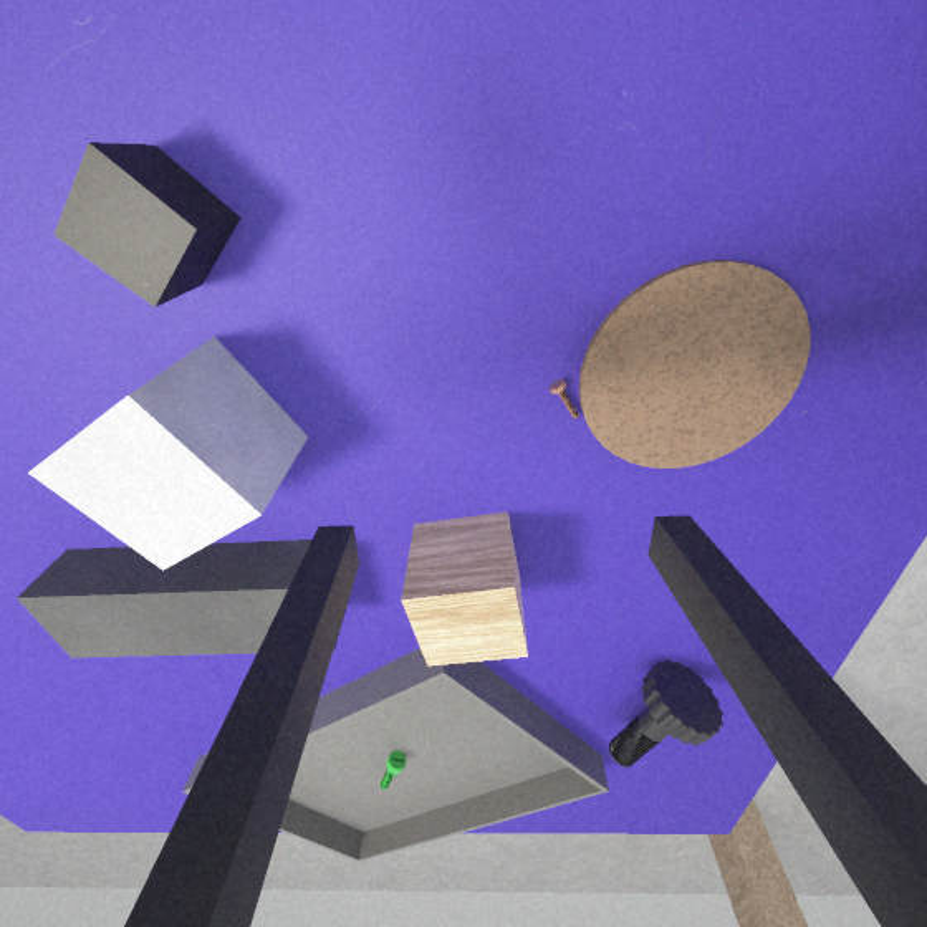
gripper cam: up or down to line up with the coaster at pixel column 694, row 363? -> up
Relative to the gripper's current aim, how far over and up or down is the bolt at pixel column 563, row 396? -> right 1.4 inches, up 0.2 inches
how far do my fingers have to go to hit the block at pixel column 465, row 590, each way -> left 0.3 inches, down 2.9 inches, forward 2.6 inches
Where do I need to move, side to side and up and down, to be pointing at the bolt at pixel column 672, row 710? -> right 4.7 inches, down 7.5 inches
